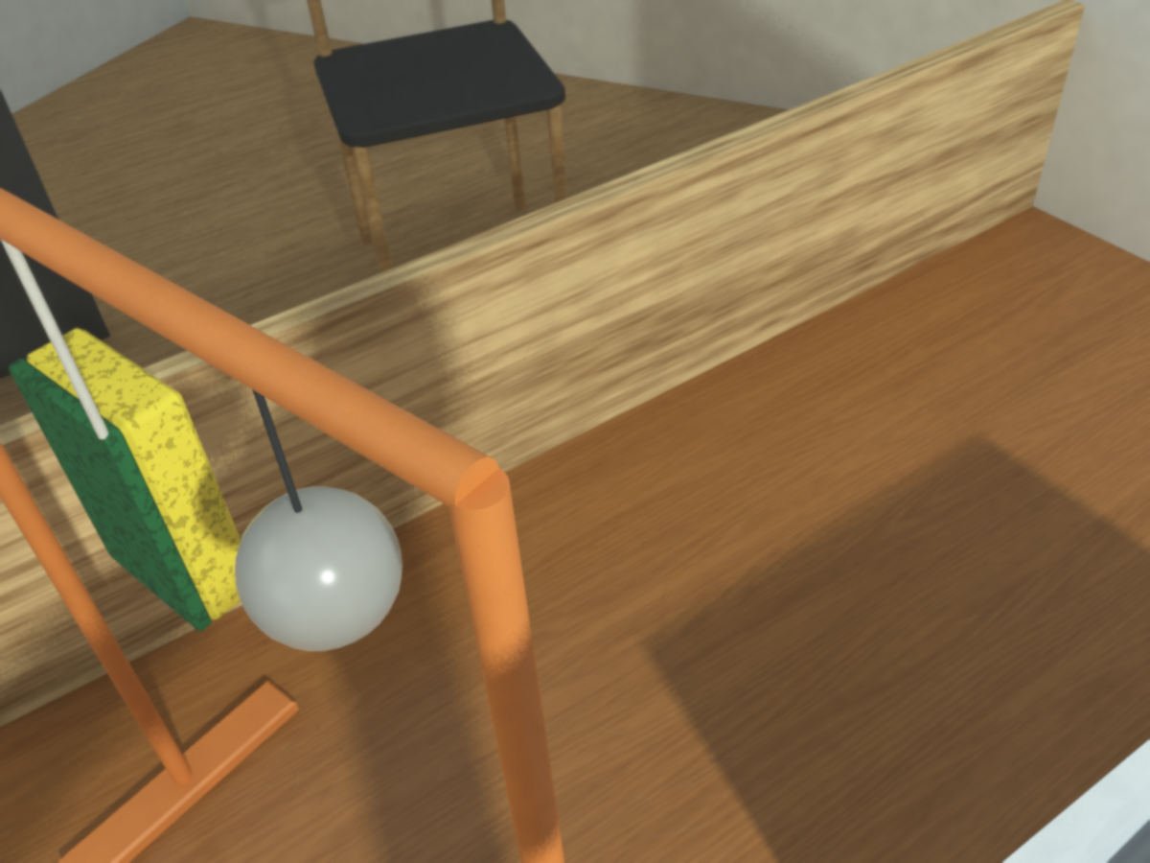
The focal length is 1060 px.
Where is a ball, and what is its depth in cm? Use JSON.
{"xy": [318, 569], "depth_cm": 25.9}
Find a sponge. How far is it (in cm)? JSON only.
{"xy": [138, 475], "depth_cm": 35.6}
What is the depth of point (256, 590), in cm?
26.2
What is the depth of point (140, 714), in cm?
61.6
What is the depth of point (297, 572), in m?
0.258
